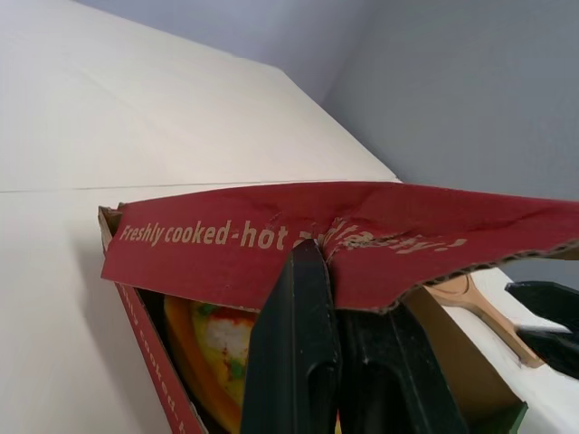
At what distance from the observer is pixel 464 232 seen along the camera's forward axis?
72mm

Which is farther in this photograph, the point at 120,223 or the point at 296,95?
the point at 296,95

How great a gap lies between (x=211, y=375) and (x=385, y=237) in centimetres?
12.5

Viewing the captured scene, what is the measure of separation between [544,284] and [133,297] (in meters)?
0.270

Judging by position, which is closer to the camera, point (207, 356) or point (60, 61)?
point (207, 356)

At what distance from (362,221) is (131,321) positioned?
149 millimetres

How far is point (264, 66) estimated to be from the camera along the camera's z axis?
32.37 inches

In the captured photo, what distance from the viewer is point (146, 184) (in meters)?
0.286

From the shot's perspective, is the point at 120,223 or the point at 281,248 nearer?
the point at 281,248

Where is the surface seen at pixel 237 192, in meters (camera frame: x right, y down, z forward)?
(-0.020, -0.009, 0.129)

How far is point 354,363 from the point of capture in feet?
0.193

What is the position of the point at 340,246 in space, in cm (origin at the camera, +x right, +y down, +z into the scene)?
(1.2, 0.7, 8.6)

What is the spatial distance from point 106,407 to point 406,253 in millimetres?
158

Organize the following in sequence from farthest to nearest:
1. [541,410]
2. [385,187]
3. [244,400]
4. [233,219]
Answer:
[541,410], [233,219], [385,187], [244,400]

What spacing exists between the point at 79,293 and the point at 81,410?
2.40 inches

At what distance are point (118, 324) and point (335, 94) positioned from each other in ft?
2.623

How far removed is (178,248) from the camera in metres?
0.140

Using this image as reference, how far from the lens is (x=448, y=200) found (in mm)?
78

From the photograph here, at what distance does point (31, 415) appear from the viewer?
143mm

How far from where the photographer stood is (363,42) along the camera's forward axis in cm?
83.5

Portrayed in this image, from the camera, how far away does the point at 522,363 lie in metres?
0.387

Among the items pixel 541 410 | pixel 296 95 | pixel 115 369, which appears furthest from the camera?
pixel 296 95

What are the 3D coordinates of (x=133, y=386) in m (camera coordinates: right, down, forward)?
(-0.077, 0.081, 0.170)
